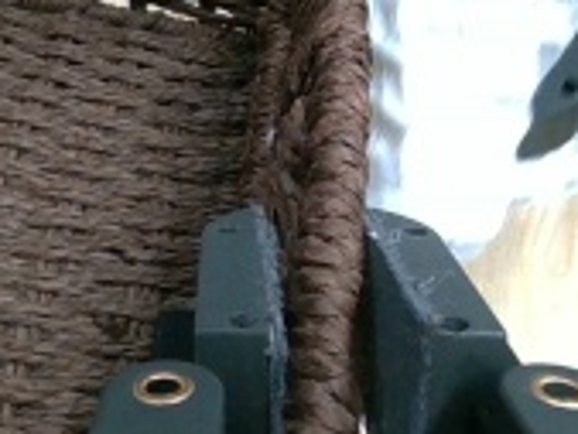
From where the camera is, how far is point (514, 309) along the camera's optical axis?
0.824ft

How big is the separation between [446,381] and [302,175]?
0.053 m

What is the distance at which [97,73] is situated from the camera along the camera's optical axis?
271 mm

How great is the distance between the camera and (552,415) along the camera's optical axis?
0.219 ft

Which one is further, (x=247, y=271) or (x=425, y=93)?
(x=425, y=93)

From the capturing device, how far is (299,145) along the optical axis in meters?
0.135

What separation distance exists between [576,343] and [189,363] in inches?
7.96

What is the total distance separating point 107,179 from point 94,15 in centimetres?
7.9

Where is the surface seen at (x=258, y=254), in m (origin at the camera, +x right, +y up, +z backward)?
(-0.004, -0.005, -0.096)

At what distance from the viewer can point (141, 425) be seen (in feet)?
0.216

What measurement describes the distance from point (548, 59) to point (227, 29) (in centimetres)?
17.6

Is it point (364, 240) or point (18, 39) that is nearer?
point (364, 240)

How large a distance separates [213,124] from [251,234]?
0.541ft

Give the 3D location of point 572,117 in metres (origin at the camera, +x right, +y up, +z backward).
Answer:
(0.054, 0.019, -0.146)

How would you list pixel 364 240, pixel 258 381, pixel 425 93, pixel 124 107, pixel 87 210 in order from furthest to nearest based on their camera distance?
pixel 124 107 > pixel 87 210 > pixel 425 93 > pixel 364 240 > pixel 258 381

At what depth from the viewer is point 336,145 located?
0.362 feet

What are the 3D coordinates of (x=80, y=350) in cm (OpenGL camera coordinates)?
(-6.0, -3.8, -21.0)

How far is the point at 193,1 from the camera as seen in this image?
28.5 cm

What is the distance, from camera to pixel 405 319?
8.0cm

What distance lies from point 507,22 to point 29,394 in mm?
153

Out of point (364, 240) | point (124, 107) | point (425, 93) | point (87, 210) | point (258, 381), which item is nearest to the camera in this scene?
point (258, 381)

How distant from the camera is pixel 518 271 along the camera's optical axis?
26.3cm

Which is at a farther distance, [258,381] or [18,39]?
[18,39]
